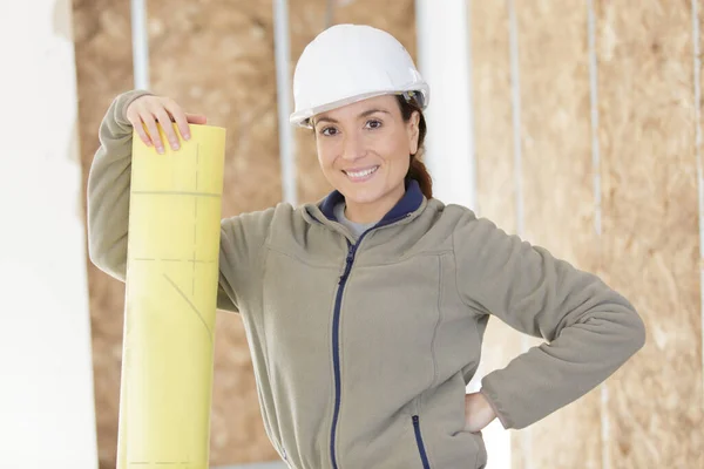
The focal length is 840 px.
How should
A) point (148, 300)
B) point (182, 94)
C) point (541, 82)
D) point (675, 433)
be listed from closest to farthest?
point (148, 300) < point (675, 433) < point (541, 82) < point (182, 94)

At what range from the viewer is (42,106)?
3613 mm

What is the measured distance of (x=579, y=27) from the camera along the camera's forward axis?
10.0ft

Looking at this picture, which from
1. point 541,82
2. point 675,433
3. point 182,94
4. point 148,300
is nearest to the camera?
point 148,300

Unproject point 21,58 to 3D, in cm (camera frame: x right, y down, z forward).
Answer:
(-140, -75, 356)

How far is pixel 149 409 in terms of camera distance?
167 centimetres

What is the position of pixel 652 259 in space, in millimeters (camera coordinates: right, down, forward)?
(995, 83, 2775)

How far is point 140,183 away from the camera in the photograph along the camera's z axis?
5.52 feet

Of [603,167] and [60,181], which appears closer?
[603,167]

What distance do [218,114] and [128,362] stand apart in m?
2.45

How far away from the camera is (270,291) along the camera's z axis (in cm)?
185

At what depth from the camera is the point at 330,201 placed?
194cm

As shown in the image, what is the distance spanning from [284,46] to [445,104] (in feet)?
2.77

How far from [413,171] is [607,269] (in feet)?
3.97

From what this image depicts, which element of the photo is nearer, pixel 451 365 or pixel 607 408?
pixel 451 365

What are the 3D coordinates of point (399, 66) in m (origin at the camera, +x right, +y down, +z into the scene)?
(0.10, -0.36, 1.82)

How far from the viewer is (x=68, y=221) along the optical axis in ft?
12.0

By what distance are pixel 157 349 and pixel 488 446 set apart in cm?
245

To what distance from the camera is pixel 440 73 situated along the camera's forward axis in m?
4.20

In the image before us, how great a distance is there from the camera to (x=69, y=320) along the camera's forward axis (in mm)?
3645

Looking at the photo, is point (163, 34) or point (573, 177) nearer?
point (573, 177)

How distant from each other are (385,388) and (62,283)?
234 centimetres

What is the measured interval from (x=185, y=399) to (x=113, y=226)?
403 mm
